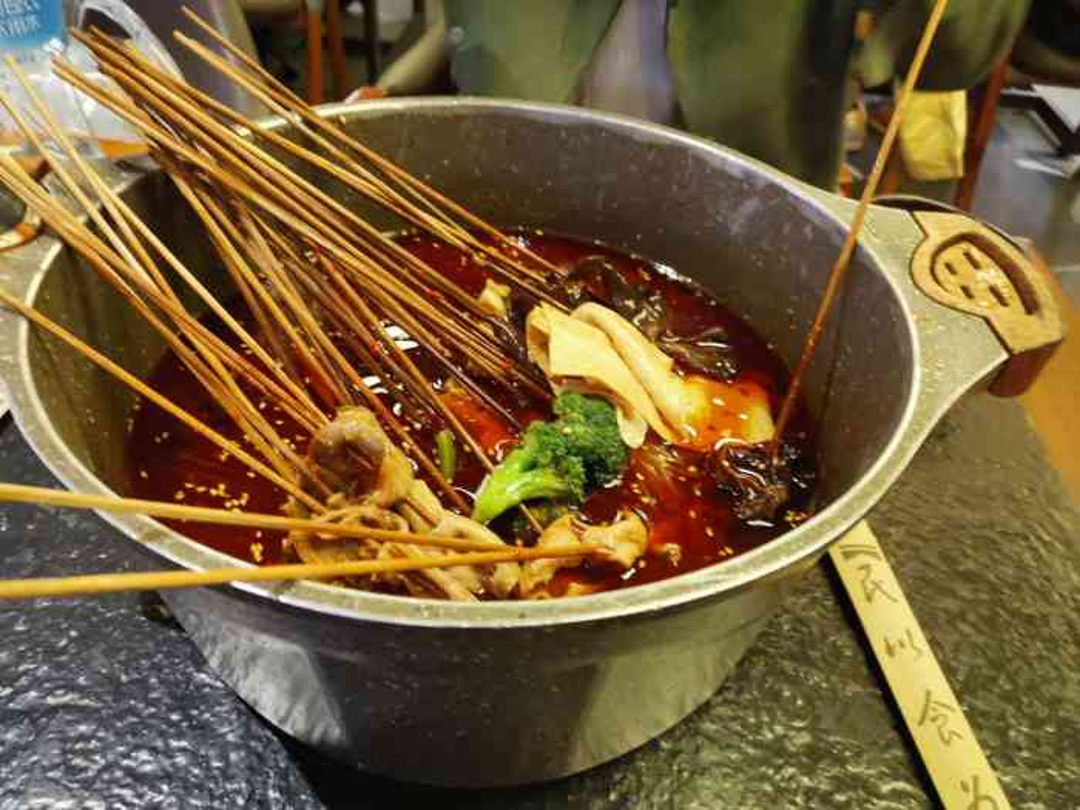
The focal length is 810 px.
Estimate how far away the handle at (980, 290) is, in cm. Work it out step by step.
Edge pixels: (913, 212), (1034, 381)
True size ~ 7.9 cm
Size in pixels = sqrt((1034 - 913)**2 + (381 - 212)**2) = 208 px
Depth = focal length * true size / size in pixels = 810 * 7.9 / 208 = 30.8 cm
